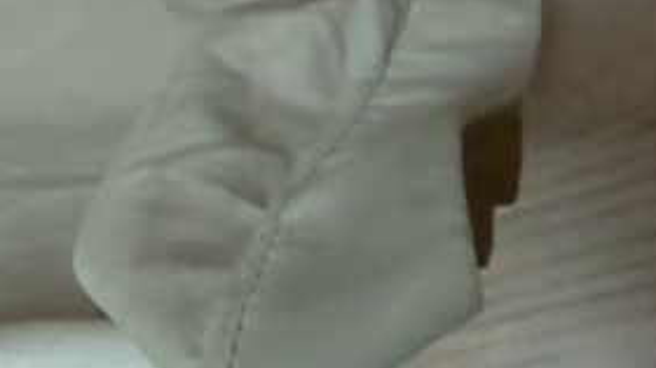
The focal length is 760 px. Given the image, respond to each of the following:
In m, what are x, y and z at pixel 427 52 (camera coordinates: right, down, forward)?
(0.034, -0.047, 0.273)

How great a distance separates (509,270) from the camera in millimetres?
306

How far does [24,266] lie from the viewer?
0.33m

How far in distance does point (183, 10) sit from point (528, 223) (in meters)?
0.16

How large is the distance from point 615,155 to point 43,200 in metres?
0.23

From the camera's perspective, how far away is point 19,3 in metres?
0.32

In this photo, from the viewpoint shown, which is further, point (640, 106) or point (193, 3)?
point (193, 3)

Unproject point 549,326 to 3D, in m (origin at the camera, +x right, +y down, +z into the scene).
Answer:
(0.083, 0.054, 0.308)

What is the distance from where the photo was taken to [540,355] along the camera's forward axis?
31.3 cm

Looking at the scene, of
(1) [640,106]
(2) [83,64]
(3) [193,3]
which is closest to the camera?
(1) [640,106]

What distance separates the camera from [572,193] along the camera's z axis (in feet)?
0.96

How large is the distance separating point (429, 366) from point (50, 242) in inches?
6.74

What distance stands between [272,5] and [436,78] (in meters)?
0.07

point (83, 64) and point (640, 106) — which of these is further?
point (83, 64)

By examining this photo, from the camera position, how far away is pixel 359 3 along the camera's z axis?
0.903 feet

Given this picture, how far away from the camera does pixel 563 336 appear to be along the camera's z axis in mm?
308

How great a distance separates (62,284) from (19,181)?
0.05 meters

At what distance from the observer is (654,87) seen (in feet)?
0.90

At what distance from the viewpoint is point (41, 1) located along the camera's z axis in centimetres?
31.8

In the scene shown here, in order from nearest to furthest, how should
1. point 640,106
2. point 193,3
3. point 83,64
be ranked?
point 640,106, point 193,3, point 83,64

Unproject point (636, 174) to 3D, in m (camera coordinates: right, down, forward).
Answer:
(0.107, -0.004, 0.283)

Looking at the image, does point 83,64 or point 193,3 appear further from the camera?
point 83,64

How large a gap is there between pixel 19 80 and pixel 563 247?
9.46 inches
